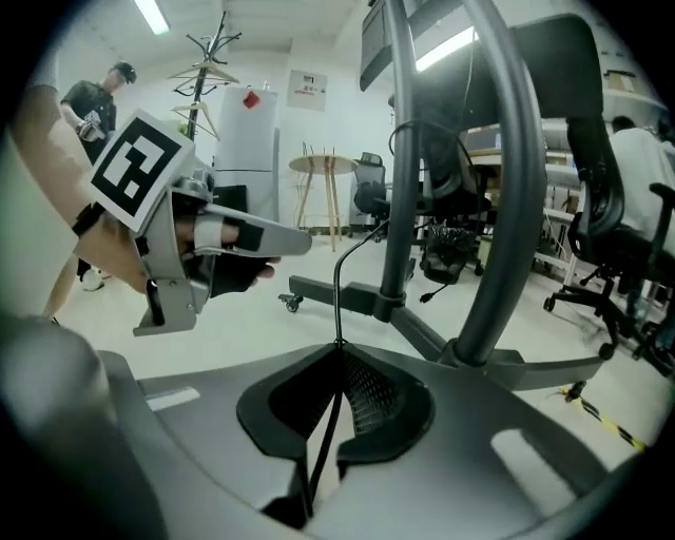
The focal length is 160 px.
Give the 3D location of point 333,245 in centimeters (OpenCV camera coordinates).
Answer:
(-4.3, -17.5, 122.3)

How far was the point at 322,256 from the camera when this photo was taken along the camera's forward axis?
1063 mm

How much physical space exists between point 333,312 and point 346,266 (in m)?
0.439

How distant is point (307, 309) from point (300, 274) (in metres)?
0.300

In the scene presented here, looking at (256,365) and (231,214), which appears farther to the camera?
(231,214)

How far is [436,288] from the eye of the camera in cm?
64.1

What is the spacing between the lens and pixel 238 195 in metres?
0.909

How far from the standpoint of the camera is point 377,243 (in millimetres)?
1577

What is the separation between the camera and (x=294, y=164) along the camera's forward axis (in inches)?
43.08

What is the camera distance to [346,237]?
1.757 meters

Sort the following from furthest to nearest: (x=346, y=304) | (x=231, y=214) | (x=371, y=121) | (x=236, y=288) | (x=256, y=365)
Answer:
(x=371, y=121) > (x=346, y=304) > (x=236, y=288) > (x=231, y=214) > (x=256, y=365)

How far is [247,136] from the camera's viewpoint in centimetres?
105.6

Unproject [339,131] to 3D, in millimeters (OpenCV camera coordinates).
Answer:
(-4, -1728, 1656)

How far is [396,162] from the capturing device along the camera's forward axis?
249 mm

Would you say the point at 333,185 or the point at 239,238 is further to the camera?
the point at 333,185

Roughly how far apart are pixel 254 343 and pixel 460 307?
67.3 centimetres

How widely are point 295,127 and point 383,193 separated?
1.363 meters
